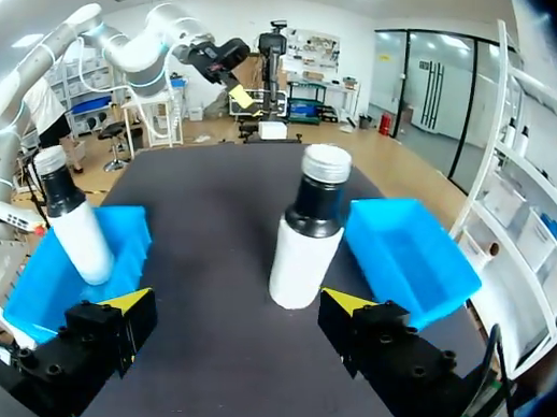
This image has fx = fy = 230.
### Which would the camera see as farther away: the spot at pixel column 197, row 355 or the spot at pixel column 272, row 188?
I'd go with the spot at pixel column 272, row 188.

### Compute the depth of the spot at pixel column 260, row 124 in camera coordinates. In metres, please.
That's 2.52 m.

### Between the spot at pixel column 197, row 355 and the table bottle @ column 305, row 235, how far is it in metres?
Close to 0.18 m.

### I'd like the distance from the camera to the table bottle @ column 305, row 235. In metres, please.
I'd estimate 0.20 m.

### How far do you reckon the spot at pixel column 260, row 124 is from the spot at pixel column 202, row 175 in metres?
Estimated: 2.19 m.

### distance from camera to the spot at pixel column 344, row 37 in metres?
Somewhere near 3.59 m.

